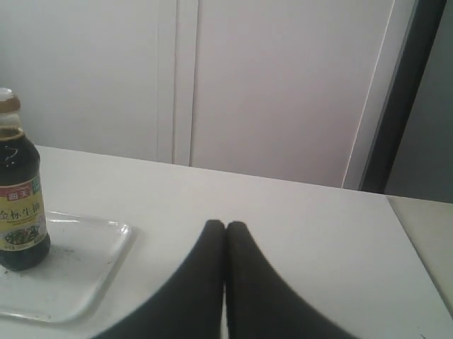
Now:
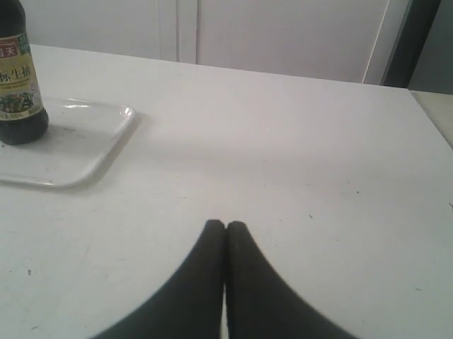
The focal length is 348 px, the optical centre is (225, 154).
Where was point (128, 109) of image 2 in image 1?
[124, 225]
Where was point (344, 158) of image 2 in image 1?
[324, 279]
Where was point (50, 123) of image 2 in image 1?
[51, 244]
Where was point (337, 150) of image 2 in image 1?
[318, 270]
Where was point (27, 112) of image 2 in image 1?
[32, 242]
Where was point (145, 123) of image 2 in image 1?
[140, 241]
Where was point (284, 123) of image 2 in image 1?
[270, 237]
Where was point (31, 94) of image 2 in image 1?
[38, 226]
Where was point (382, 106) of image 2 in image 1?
[360, 215]
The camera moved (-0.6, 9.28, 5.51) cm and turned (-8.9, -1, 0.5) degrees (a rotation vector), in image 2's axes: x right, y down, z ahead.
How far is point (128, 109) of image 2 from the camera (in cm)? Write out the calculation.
In image 1: (124, 225)
Lens distortion: small
Without the rotation = (124, 225) rotated by (8.9, 1, -0.5) degrees = (133, 171)
Shift in y = 171 - 109 = 62 px
Pixels from centre = 171 - 154 = 17 px
Depth = (focal length × move down - pixels from centre × move ahead) / shift = (348 × 9.28 - 17 × 5.51) / 62 = (3229.44 - 93.67) / 62 = 3135.77 / 62 = 50.6 cm
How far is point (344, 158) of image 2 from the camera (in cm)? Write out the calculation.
In image 1: (324, 279)
Lens distortion: small
Without the rotation = (324, 279) rotated by (8.9, 1, -0.5) degrees = (327, 220)
Shift in y = 220 - 158 = 62 px
Pixels from centre = 220 - 154 = 66 px
Depth = (focal length × move down - pixels from centre × move ahead) / shift = (348 × 9.28 - 66 × 5.51) / 62 = (3229.44 - 363.66) / 62 = 2865.78 / 62 = 46.2 cm
